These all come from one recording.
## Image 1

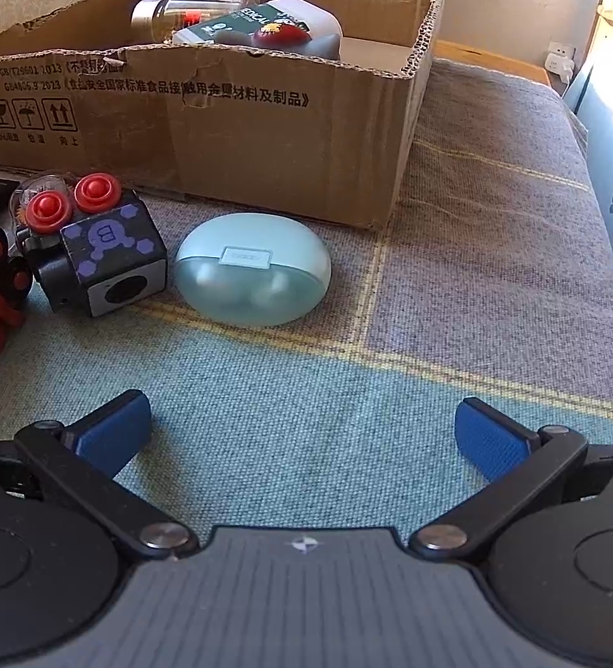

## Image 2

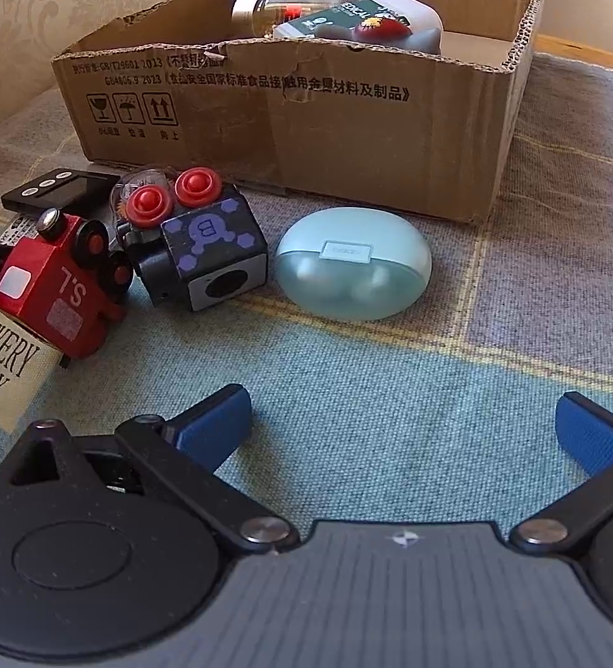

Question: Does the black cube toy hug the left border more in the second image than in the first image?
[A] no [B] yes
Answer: A

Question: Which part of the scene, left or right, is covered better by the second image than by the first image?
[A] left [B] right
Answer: A

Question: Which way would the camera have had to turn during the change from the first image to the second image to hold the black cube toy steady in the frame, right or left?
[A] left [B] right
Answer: B

